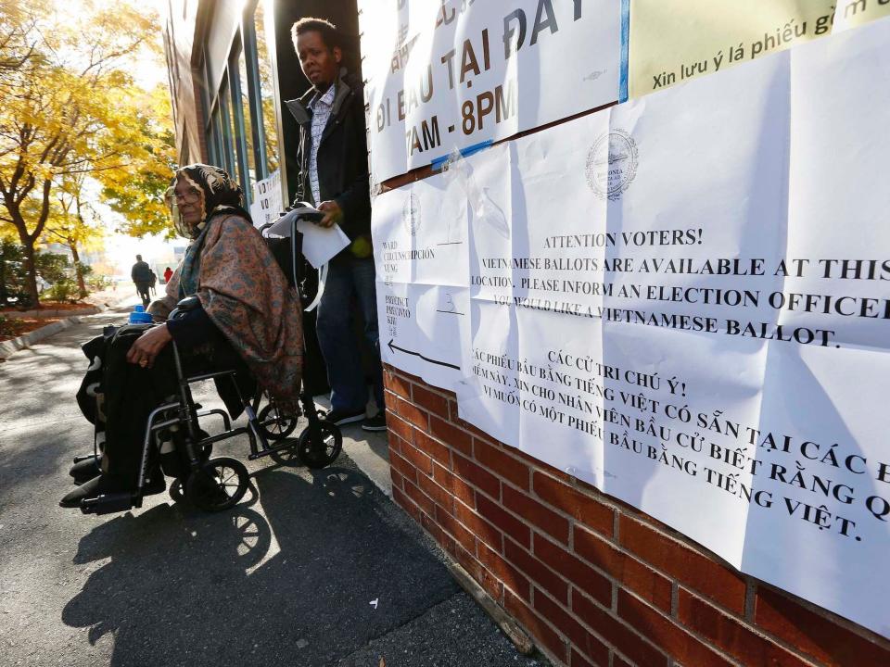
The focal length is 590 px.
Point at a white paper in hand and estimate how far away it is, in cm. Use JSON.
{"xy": [312, 236], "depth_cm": 221.9}
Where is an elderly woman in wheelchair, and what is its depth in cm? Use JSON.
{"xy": [188, 348], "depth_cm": 199.0}
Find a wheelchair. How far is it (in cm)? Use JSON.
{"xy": [197, 444], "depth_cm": 207.7}
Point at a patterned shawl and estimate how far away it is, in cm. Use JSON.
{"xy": [241, 291], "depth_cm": 207.4}
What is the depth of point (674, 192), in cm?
98.6
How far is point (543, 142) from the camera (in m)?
1.163
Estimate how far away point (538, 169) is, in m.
1.181
